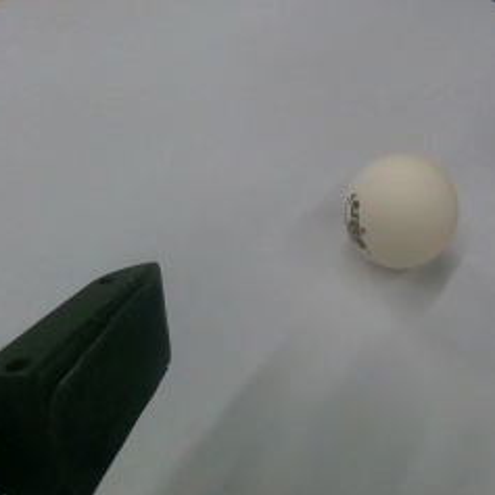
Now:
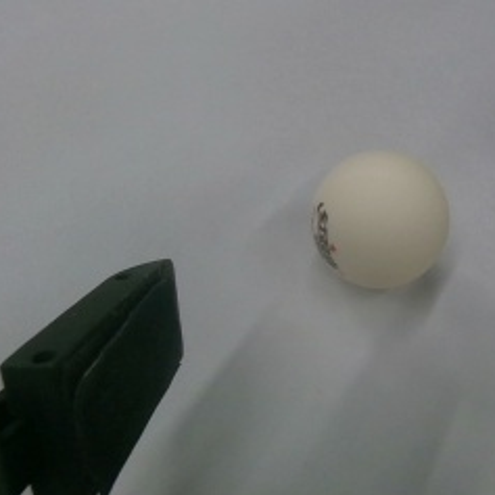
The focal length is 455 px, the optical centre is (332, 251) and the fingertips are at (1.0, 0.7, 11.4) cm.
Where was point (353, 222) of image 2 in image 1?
[380, 210]
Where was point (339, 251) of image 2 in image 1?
[368, 233]
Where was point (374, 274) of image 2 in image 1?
[397, 253]
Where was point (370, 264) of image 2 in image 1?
[394, 244]
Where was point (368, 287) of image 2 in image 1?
[391, 267]
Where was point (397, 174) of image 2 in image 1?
[417, 172]
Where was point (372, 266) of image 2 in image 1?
[395, 245]
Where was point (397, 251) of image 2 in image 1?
[416, 233]
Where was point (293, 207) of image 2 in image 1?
[325, 205]
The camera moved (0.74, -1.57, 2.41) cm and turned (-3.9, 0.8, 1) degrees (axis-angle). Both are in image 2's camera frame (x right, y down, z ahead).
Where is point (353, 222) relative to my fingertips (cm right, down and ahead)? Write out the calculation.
In image 1: (380, 210)
Lens distortion: small
Corrected for the turn = (380, 210) rotated by (3.9, -0.8, -1) degrees = (373, 178)
Parallax in y = 178 - 222 = -44 px
Pixels from centre = 178 - 251 = -73 px
Depth = (focal length * move down - pixels from centre * move ahead) / parallax = (455 * (-1.57) - (-73) * 2.41) / (-44) = (-714.35 - (-175.93)) / (-44) = -538.42 / (-44) = 12.2 cm
Right of the camera = (x - centre x) * depth / focal length = (353 - 332) * 12.2 / 455 = 0.6 cm
Down from the camera = (y - centre y) * depth / focal length = (222 - 251) * 12.2 / 455 = -0.8 cm
Offset = (right, down, depth) - fingertips = (0.6, -0.8, 12.2) - (1.0, 0.7, 11.4) = (-0.4, -1.5, 0.8) cm
Between the fingers? maybe
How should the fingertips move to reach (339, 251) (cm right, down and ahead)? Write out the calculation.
In image 1: (368, 233)
Lens distortion: small
Corrected for the turn = (368, 233) rotated by (3.9, -0.8, -1) degrees = (361, 201)
Parallax in y = 201 - 251 = -50 px
Pixels from centre = 201 - 251 = -50 px
Depth = (focal length * move down - pixels from centre * move ahead) / parallax = (455 * (-1.57) - (-50) * 2.41) / (-50) = (-714.35 - (-120.5)) / (-50) = -593.85 / (-50) = 11.9 cm
Right of the camera = (x - centre x) * depth / focal length = (339 - 332) * 11.9 / 455 = 0.2 cm
Down from the camera = (y - centre y) * depth / focal length = (251 - 251) * 11.9 / 455 = 0.0 cm
Offset = (right, down, depth) - fingertips = (0.2, 0.0, 11.9) - (1.0, 0.7, 11.4) = (-0.8, -0.7, 0.5) cm
Between the fingers? maybe
